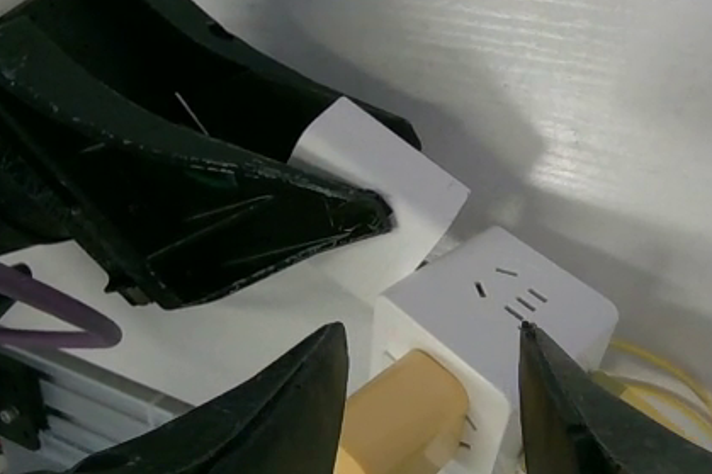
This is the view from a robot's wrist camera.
In a y-up frame laid over the photo, is the y component of the offset vector from the yellow plug toward the white cube socket adapter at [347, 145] negative or positive? positive
Cutting away the image from the top down, is the white cube socket adapter gone before the yellow plug? yes
